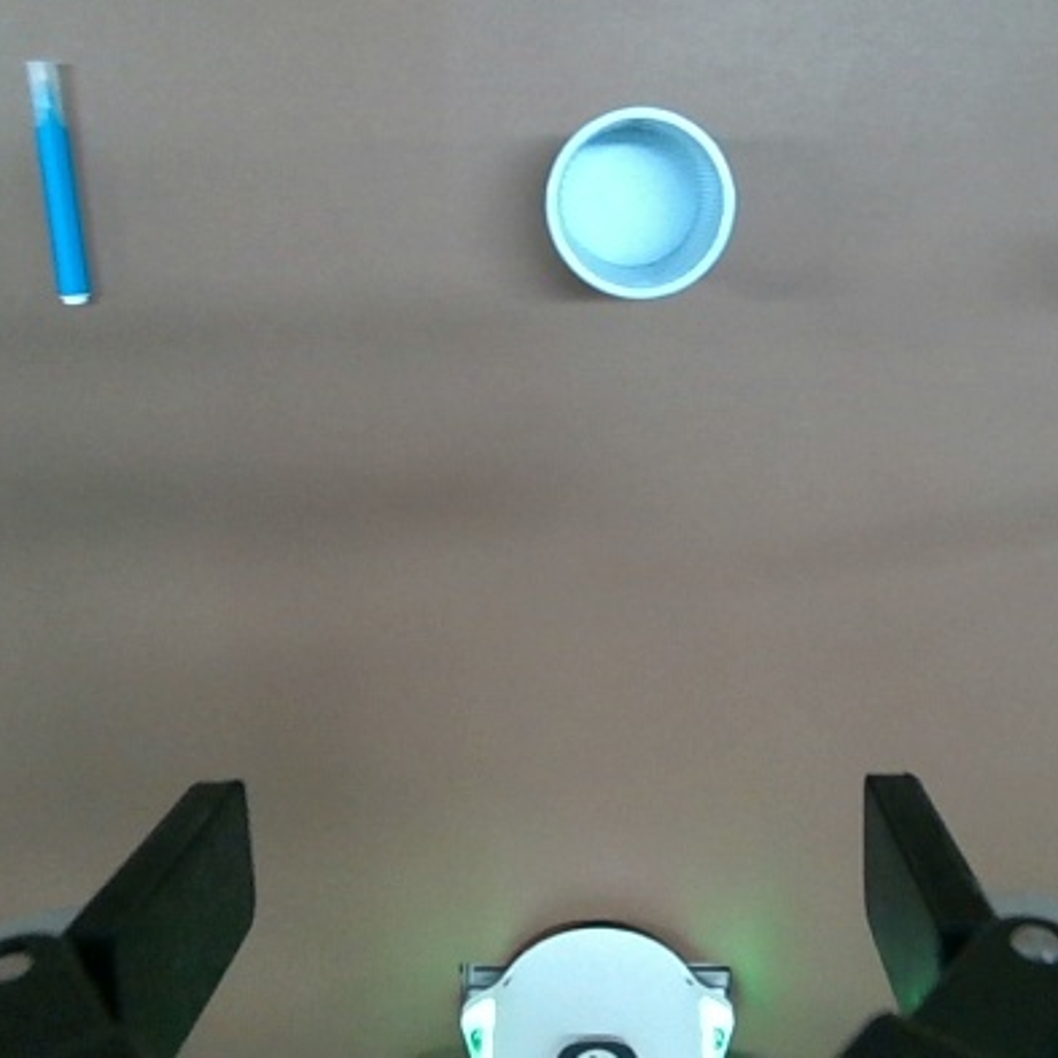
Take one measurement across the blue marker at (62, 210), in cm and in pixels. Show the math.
True size ≈ 13.1 cm
Edges: (42, 62), (75, 302)
Size in pixels = sqrt((75 - 42)^2 + (302 - 62)^2) = 242 px
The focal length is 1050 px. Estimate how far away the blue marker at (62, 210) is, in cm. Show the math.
Distance from the camera = focal length * true size / size in pixels = 1050 * 13.1 / 242 = 56.8 cm
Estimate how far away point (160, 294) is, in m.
0.598
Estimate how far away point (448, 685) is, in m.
0.665
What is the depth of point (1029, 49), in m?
0.576
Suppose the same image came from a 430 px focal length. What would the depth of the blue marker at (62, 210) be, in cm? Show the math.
Distance from the camera = focal length * true size / size in pixels = 430 * 13.1 / 242 = 23.3 cm
